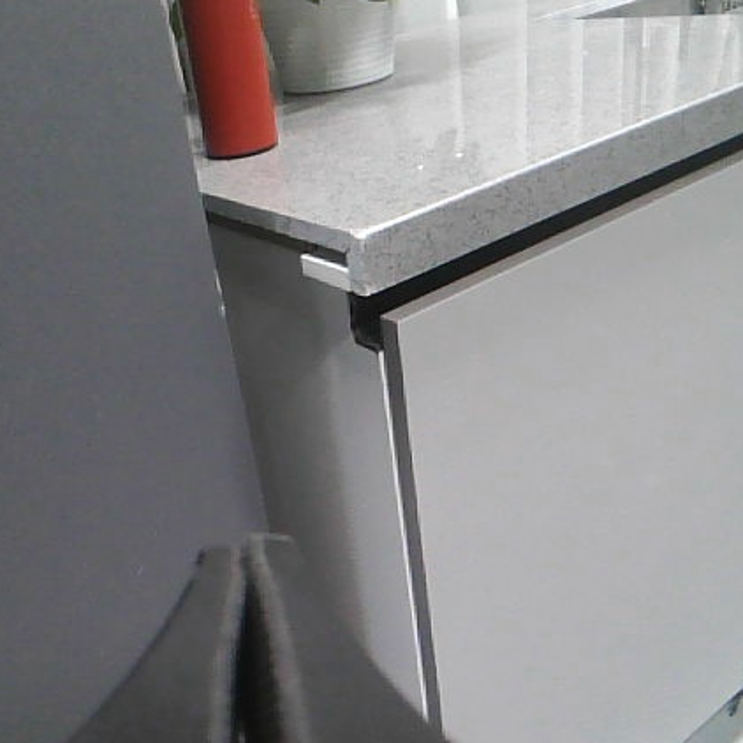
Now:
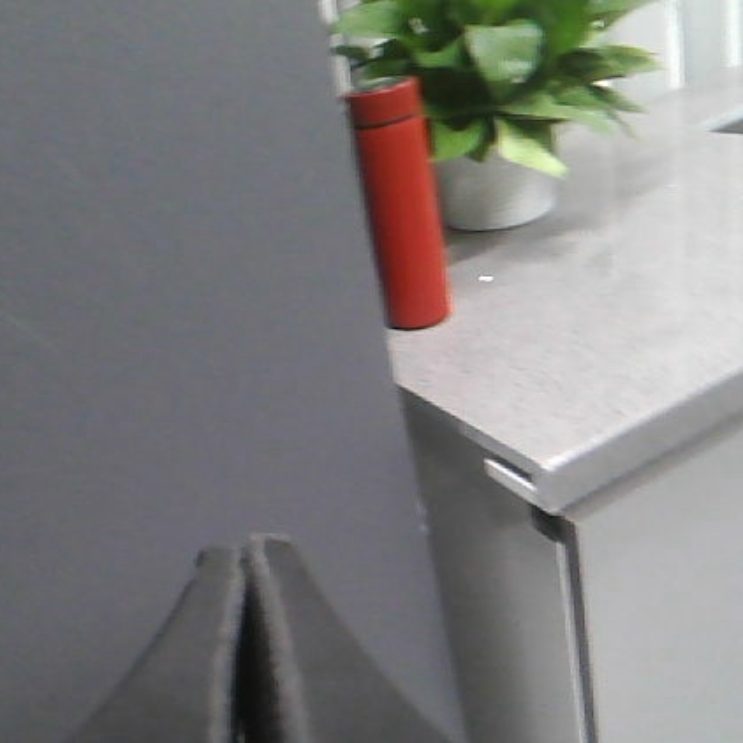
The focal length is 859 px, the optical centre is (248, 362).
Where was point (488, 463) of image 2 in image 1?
[304, 259]
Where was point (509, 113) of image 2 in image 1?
out of view
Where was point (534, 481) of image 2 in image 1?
[349, 261]
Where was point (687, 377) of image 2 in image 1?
[516, 163]
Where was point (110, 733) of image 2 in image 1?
on the gripper
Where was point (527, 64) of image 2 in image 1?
out of view
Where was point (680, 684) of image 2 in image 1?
[510, 526]
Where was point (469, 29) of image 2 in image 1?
out of view
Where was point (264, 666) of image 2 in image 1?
on the gripper
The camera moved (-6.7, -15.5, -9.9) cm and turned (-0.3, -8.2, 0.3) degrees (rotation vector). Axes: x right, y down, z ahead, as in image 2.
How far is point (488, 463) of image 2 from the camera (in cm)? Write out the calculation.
Match in image 1: (304, 259)
Lens distortion: small
Without the rotation = (304, 259) rotated by (0.3, 8.2, -0.3) degrees = (429, 252)
Shift in y = 252 − 463 = -211 px
Pixels from centre = 252 − 362 = -110 px
Depth = (focal length × move down − pixels from centre × move ahead) ÷ shift = (859 × (-15.5) − (-110) × (-9.9)) ÷ (-211) = (-13314.5 − 1089) ÷ (-211) = -14403.5 ÷ (-211) = 68.3 cm
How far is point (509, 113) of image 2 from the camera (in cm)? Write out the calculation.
Match in image 1: out of view, so can't triangulate
Depth ≈ 92.2 cm
